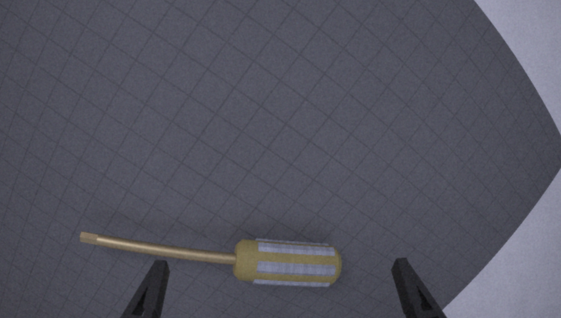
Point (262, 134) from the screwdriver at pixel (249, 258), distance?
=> 6.0 centimeters
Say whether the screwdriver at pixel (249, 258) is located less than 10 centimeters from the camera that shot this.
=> no
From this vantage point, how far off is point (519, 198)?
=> 20.2 centimeters
